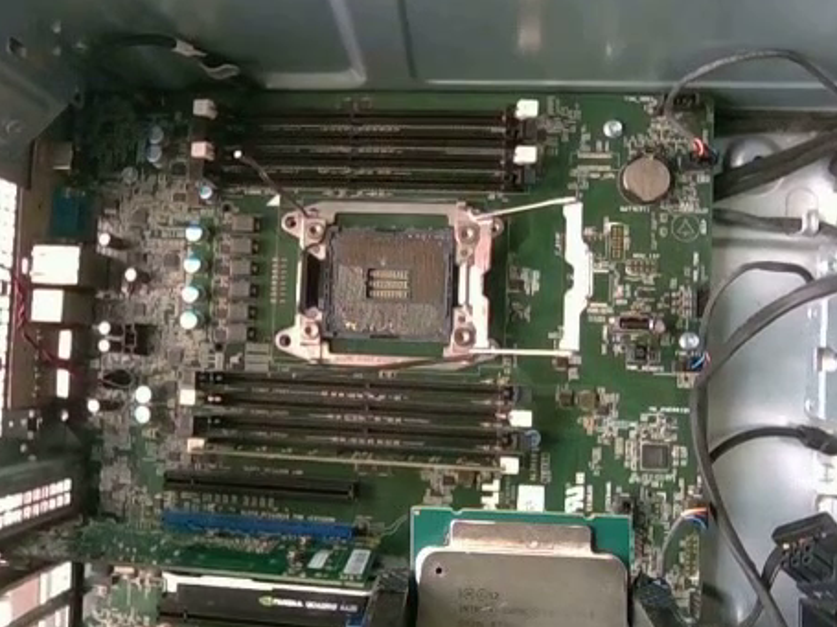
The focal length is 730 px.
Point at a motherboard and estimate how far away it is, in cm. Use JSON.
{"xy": [379, 304], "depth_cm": 33.7}
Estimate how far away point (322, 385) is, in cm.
33.8
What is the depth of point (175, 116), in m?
0.354
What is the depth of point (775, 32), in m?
0.269
